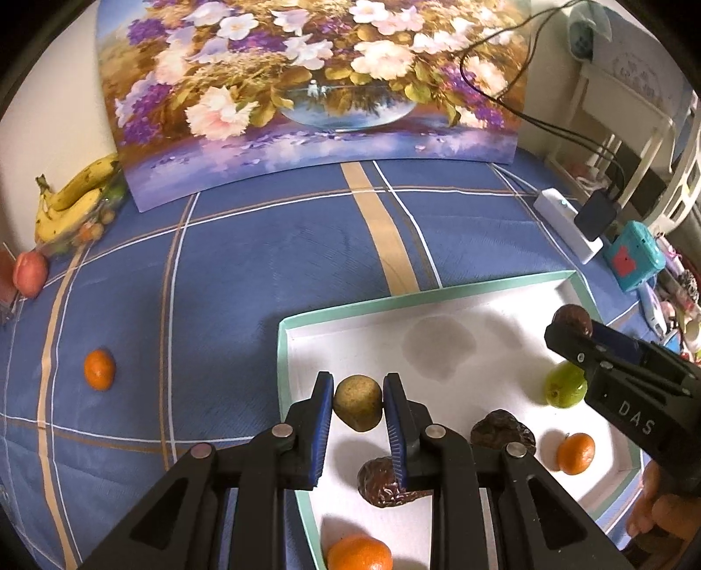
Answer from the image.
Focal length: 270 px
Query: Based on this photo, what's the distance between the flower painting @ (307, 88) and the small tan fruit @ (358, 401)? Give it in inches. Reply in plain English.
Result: The flower painting @ (307, 88) and the small tan fruit @ (358, 401) sit about 12.6 inches from each other.
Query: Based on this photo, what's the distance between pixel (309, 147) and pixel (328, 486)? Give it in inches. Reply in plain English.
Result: Pixel (309, 147) and pixel (328, 486) sit about 13.6 inches from each other.
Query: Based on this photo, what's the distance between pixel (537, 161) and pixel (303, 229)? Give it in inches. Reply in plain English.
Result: Pixel (537, 161) and pixel (303, 229) sit about 19.8 inches from each other.
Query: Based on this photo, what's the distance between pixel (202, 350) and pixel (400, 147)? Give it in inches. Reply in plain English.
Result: Pixel (202, 350) and pixel (400, 147) sit about 13.1 inches from each other.
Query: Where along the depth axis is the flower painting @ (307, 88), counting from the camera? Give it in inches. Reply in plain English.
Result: The distance between the lens and the flower painting @ (307, 88) is 9.0 inches.
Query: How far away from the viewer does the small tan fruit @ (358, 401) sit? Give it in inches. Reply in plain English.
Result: The camera's distance to the small tan fruit @ (358, 401) comes out to 4.2 inches.
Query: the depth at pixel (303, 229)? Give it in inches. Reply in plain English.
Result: The scene depth at pixel (303, 229) is 9.7 inches.
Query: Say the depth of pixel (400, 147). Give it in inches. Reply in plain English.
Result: Relative to the camera, pixel (400, 147) sits at a depth of 12.2 inches.
